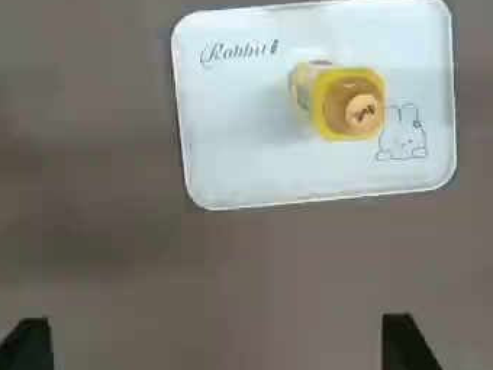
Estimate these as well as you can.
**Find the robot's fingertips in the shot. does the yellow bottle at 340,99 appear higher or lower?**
higher

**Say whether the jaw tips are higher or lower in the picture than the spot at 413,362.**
higher

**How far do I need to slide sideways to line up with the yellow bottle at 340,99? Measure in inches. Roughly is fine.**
3in to the right

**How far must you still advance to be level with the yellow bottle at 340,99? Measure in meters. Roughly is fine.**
approximately 0.29m

